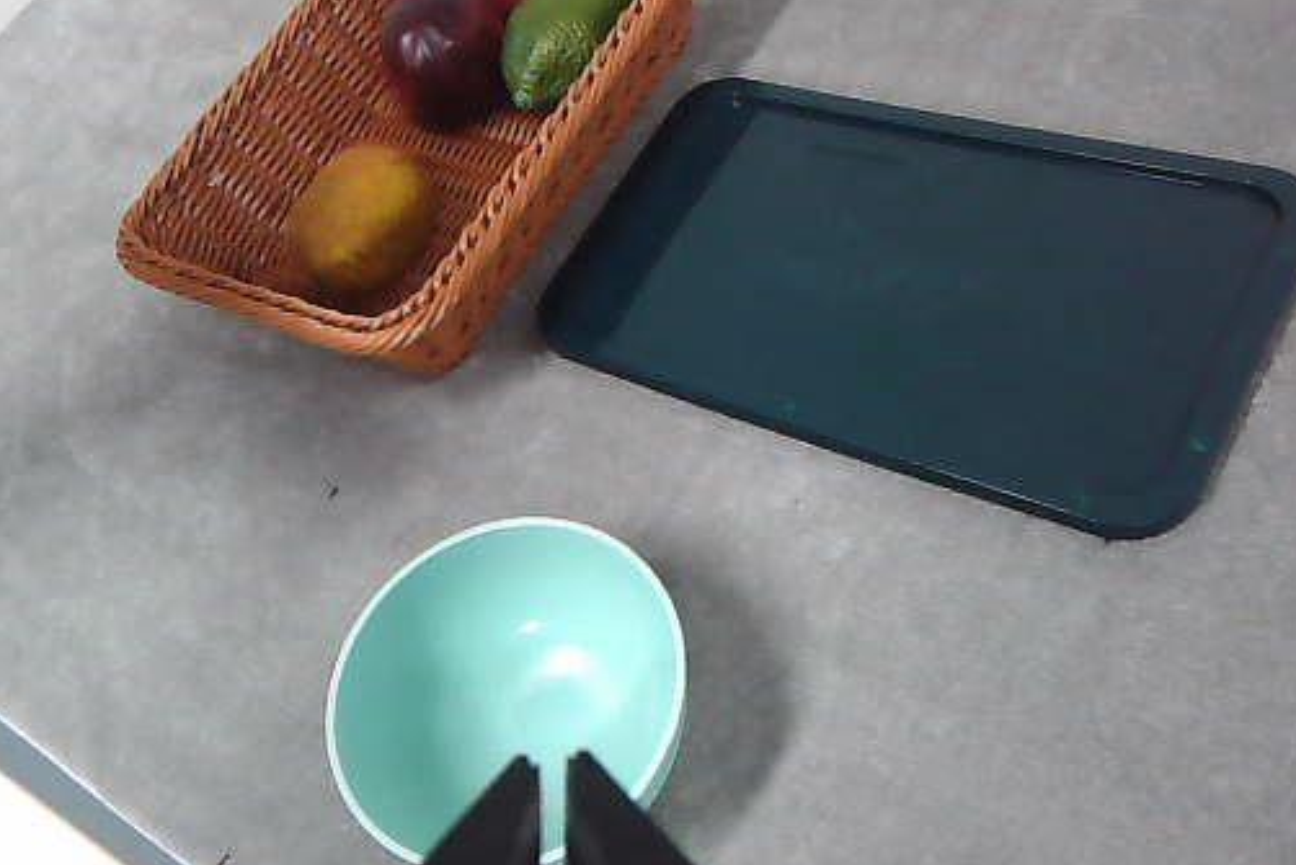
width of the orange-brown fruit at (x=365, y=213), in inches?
Something like 2.7 inches.

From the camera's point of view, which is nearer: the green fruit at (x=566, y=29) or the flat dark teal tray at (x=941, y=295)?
The flat dark teal tray is nearer.

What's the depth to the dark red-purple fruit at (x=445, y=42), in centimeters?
It's about 53.7 centimeters away.

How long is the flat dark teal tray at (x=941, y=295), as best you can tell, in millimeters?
Probably 269 millimeters.

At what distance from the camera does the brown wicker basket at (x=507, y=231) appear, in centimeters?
46.9 centimeters or so.

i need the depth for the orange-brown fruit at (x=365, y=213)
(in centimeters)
49.9 centimeters, roughly.

